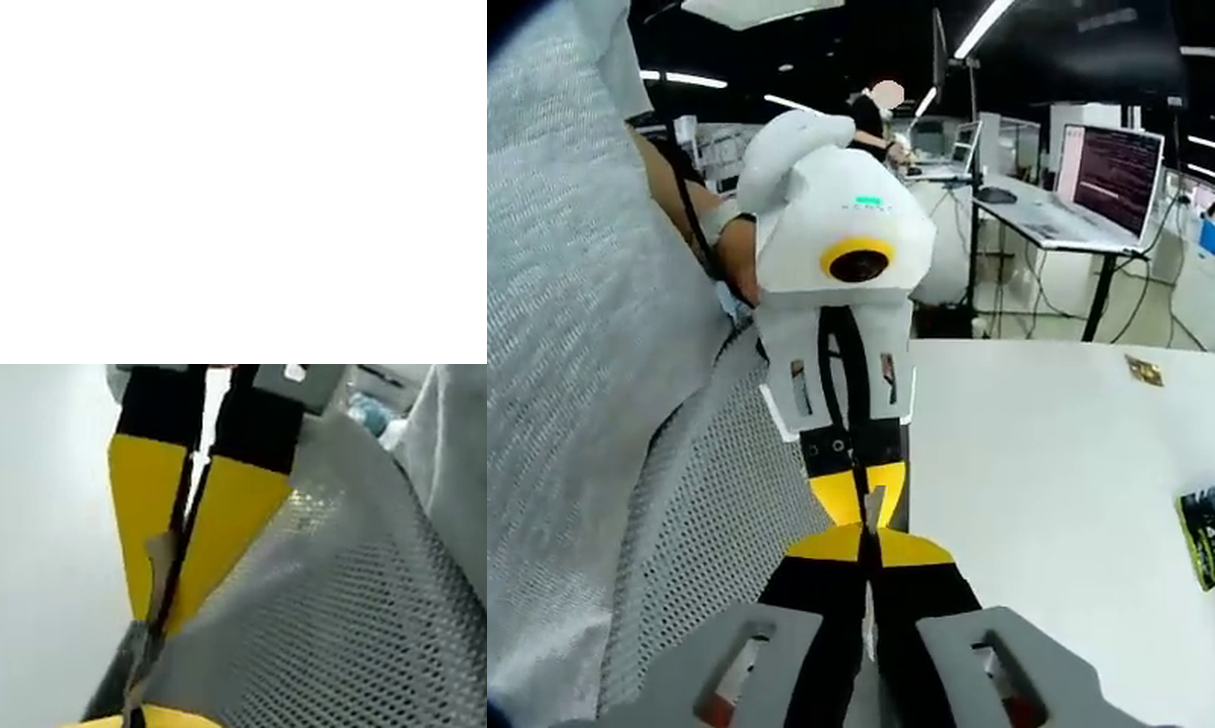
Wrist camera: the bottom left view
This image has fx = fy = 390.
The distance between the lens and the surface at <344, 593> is 178 mm.
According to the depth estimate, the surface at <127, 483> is 96 mm from the camera.
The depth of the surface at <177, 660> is 216 mm.
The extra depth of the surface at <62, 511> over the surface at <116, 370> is 194 mm.
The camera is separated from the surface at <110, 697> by 200 mm.
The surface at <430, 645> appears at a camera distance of 132 mm.
